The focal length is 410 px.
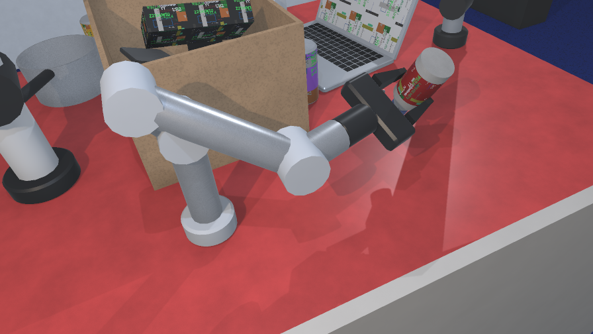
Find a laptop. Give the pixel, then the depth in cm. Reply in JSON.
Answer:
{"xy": [357, 37], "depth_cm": 104.0}

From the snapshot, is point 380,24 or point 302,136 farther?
point 380,24

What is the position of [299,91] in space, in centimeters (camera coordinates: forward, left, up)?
(71.2, -0.5, 13.1)

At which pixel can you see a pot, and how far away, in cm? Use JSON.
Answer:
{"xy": [65, 77], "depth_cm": 87.6}

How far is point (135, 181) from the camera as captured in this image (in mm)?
717

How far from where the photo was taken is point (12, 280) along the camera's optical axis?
22.77 inches

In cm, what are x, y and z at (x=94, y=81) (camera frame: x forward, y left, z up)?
(92.7, 45.8, 19.5)

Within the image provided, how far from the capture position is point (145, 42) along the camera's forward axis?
2.288 feet

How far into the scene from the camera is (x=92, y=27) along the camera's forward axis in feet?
2.222

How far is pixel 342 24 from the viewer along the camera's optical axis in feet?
3.525

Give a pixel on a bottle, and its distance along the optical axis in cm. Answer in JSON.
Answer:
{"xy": [423, 79], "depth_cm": 56.5}

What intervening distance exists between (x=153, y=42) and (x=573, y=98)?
80.9cm

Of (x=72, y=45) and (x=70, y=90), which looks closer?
(x=70, y=90)

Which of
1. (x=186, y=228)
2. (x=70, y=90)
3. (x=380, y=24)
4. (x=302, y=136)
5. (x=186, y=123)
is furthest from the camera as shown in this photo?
(x=380, y=24)

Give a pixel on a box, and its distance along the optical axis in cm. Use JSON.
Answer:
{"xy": [194, 22], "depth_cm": 65.9}

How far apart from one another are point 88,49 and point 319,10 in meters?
0.609

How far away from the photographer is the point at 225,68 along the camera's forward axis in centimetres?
62.2

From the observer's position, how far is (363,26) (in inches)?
40.10

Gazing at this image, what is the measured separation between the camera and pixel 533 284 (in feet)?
1.900

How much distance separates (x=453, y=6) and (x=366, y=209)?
58.6 cm

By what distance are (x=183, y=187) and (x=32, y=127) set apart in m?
0.305
